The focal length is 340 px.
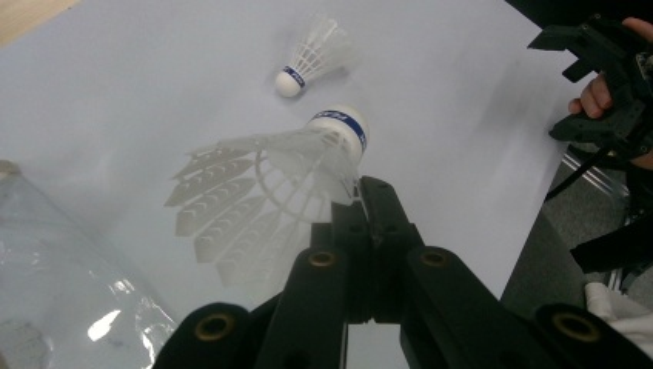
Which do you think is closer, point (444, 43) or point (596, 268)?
point (444, 43)

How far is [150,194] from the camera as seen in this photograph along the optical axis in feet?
0.92

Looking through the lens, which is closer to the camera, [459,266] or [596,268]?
[459,266]

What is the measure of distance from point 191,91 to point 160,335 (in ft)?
0.70

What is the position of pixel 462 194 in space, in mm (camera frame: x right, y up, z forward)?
(145, -10, 357)

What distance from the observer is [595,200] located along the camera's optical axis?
4.260ft

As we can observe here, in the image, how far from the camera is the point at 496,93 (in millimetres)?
408

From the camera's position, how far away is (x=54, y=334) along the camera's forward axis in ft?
0.78

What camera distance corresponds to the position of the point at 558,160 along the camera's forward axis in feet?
1.31

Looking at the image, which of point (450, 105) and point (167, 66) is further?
point (450, 105)

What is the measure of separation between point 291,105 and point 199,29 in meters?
0.12

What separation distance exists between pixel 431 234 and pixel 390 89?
0.538 feet

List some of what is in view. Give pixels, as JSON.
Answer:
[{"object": "shuttlecock", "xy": [308, 157]}]

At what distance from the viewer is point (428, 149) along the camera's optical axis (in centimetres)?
36.2

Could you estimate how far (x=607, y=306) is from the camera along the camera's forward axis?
0.45m

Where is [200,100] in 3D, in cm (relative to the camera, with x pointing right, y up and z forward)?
(-11.9, 8.0, 31.5)

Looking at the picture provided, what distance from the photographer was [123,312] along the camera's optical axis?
0.25 meters

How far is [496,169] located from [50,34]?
1.515ft
